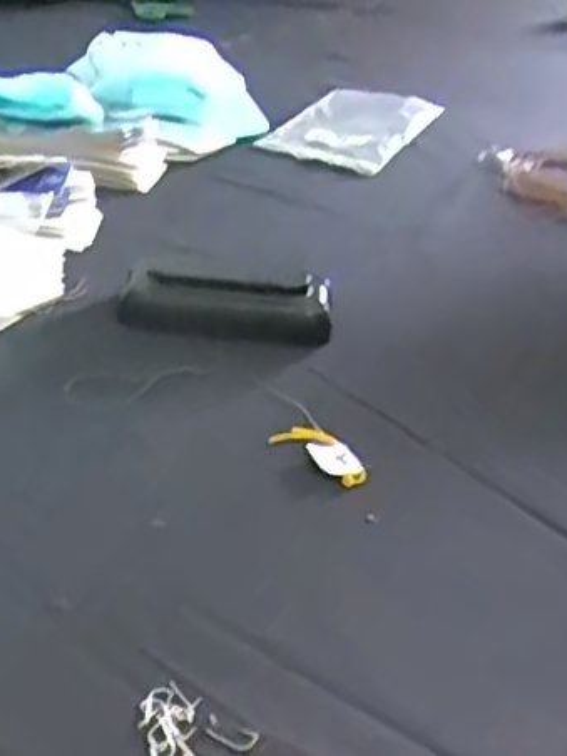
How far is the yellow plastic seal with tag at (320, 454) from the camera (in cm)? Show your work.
Edge pixels: (279, 432), (365, 481)
Actual size: about 4.2 cm
Apparent size = sqrt((365 - 279)^2 + (481 - 432)^2) = 99 px
Focal length: about 1000 px
Distance = focal length * actual size / apparent size = 1000 * 4.2 / 99 = 42.4 cm
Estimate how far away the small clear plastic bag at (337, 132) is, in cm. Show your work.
Edge pixels: (253, 145), (443, 107)
Actual size: about 15.6 cm
Apparent size = sqrt((443 - 253)^2 + (145 - 107)^2) = 194 px
Distance = focal length * actual size / apparent size = 1000 * 15.6 / 194 = 80.4 cm
